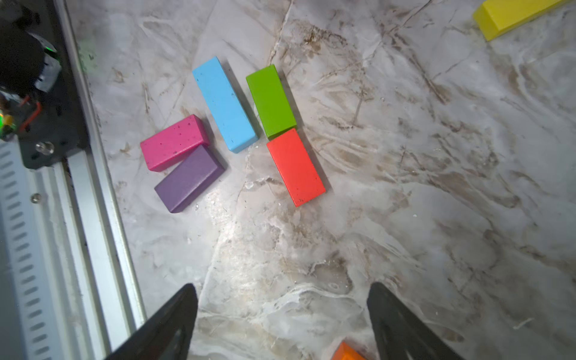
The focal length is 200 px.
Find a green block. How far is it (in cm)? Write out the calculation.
Location: (274, 111)
Endpoints: (259, 70), (282, 132)
Span in pixels = √((282 - 259)² + (132 - 70)²) = 66 px
True span ≈ 6.0 cm
Depth = focal length · true span / span in pixels = 200 · 6.0 / 66 = 18.2 cm
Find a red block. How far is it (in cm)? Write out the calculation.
Location: (295, 165)
Endpoints: (279, 136), (311, 199)
Span in pixels = √((311 - 279)² + (199 - 136)²) = 71 px
True span ≈ 6.0 cm
Depth = focal length · true span / span in pixels = 200 · 6.0 / 71 = 16.9 cm
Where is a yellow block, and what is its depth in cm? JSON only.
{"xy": [499, 15], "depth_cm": 17.2}
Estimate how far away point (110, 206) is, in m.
0.21
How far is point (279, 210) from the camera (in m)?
0.19
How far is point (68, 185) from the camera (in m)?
0.22
